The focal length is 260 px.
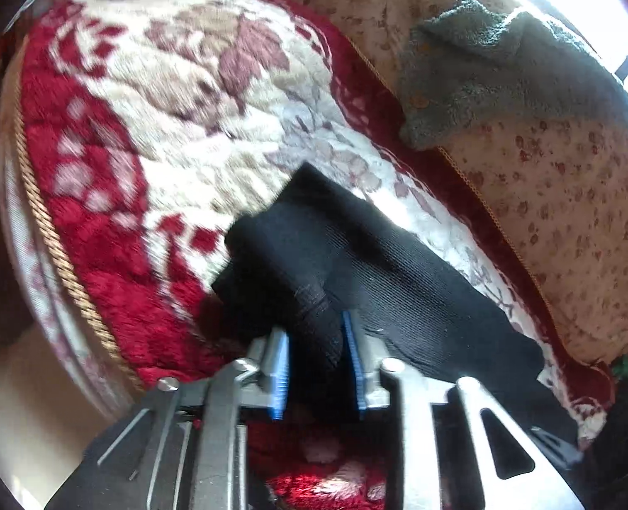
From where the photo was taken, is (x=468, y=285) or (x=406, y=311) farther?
(x=468, y=285)

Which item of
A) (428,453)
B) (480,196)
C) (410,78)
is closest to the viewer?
(428,453)

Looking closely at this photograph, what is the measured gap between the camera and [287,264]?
0.341ft

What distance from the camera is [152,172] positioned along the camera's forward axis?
0.16 meters

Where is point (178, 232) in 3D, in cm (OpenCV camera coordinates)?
(-8.6, -1.5, 14.7)

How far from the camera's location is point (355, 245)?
15.3 cm

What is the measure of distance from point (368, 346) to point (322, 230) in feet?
0.27

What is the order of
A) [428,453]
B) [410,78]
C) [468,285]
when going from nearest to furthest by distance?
[428,453] → [468,285] → [410,78]

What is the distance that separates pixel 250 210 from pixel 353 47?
0.42 metres

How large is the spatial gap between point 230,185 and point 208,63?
13.4cm

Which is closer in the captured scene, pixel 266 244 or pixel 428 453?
pixel 428 453

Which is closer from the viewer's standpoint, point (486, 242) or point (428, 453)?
point (428, 453)

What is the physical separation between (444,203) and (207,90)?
35.8cm

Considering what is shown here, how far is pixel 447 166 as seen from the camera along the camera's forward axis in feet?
1.24

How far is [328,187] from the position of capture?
15.5cm

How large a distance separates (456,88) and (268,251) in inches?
16.93

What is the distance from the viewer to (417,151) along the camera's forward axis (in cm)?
37.4

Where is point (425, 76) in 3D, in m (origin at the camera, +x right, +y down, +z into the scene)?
(0.192, -0.311, 0.332)

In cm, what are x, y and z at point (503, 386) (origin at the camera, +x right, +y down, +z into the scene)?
(15.9, 11.0, 14.9)

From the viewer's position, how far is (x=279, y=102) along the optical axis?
26.1 cm

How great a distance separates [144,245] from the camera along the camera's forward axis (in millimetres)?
135

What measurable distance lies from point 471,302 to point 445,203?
0.794 feet

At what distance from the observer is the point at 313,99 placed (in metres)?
0.30
